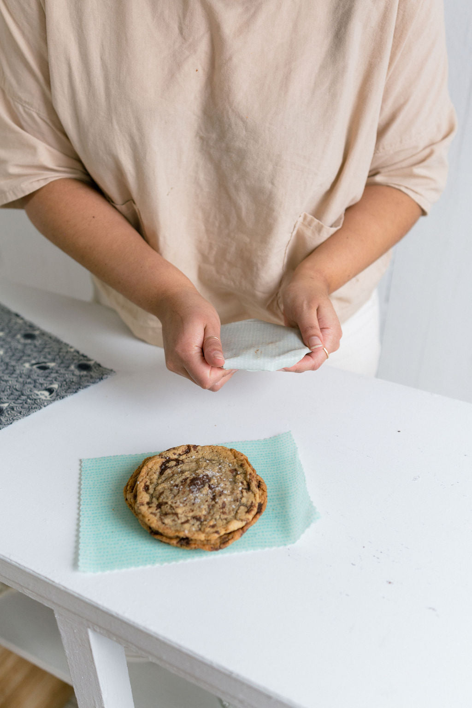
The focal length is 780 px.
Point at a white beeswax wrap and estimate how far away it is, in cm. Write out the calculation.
Position in the image: (261, 345)
Edges: (221, 343), (309, 350)
Apparent size = √((309 − 221)² + (350 − 343)²) = 88 px
Real size ≈ 9.1 cm
Depth = focal length × real size / apparent size = 780 × 9.1 / 88 = 80.7 cm
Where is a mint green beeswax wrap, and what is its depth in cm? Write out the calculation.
Position in the image: (142, 549)
Edges: (80, 528), (305, 491)
Apparent size = √((305 − 80)² + (528 − 491)²) = 228 px
Real size ≈ 20.8 cm
Depth = focal length × real size / apparent size = 780 × 20.8 / 228 = 71.2 cm
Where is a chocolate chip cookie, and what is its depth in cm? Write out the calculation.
Position in the image: (196, 495)
Edges: (124, 492), (265, 497)
Apparent size = √((265 − 124)² + (497 − 492)²) = 141 px
Real size ≈ 12.9 cm
Depth = focal length × real size / apparent size = 780 × 12.9 / 141 = 71.4 cm
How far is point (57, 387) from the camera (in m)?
0.899
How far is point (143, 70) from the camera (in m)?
0.857
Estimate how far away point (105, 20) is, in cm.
84.6
